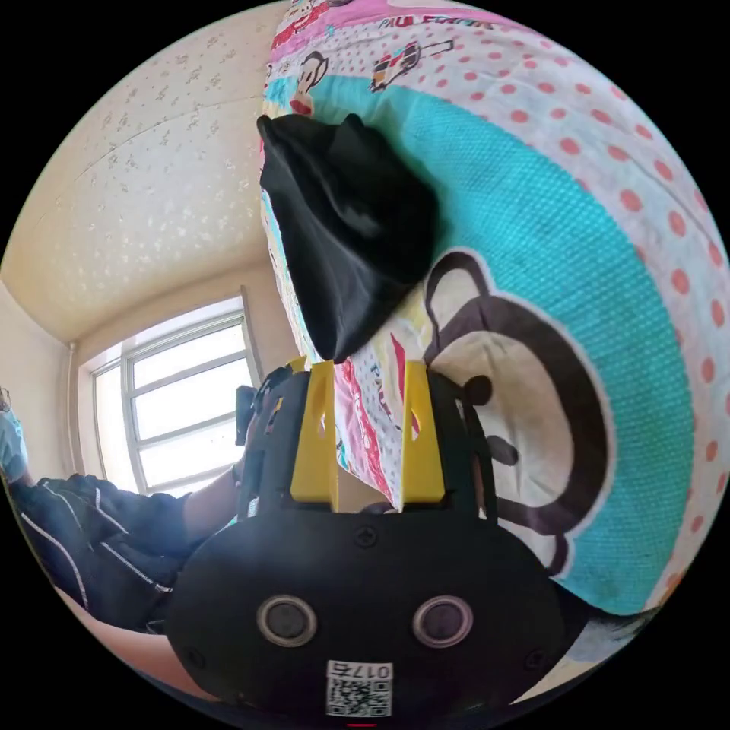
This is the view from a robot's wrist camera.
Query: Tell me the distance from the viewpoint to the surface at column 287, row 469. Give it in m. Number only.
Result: 0.066
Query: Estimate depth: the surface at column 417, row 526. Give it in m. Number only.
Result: 0.046
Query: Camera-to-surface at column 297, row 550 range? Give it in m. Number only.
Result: 0.041
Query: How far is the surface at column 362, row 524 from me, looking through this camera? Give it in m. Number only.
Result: 0.047
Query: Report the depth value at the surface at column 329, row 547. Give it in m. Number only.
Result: 0.042
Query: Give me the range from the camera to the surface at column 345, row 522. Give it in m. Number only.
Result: 0.047
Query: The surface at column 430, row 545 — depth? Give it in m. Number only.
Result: 0.041
